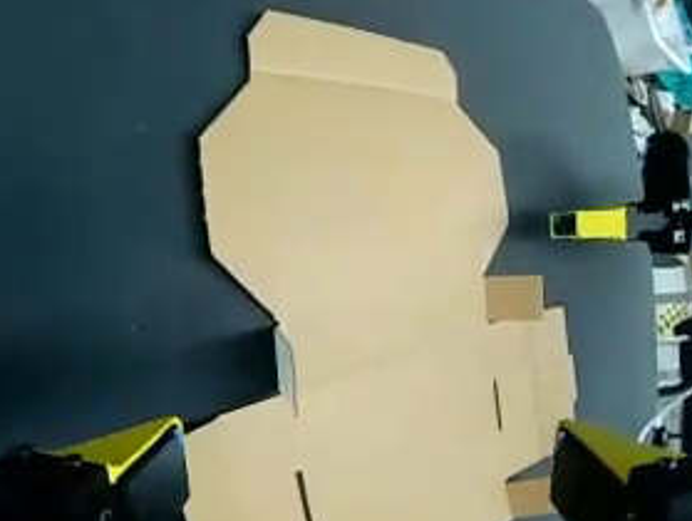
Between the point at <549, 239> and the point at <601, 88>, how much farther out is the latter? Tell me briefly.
Around 14.9 cm deeper.
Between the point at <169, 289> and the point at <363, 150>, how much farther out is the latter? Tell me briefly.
Around 8.6 cm deeper.
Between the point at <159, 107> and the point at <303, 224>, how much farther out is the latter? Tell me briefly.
Around 5.0 cm deeper.
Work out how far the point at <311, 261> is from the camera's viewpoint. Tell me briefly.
Somewhere near 29.5 cm.
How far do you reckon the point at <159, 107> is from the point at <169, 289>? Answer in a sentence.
It's about 9.0 cm.
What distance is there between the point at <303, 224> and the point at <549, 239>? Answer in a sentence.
It's about 28.3 cm.
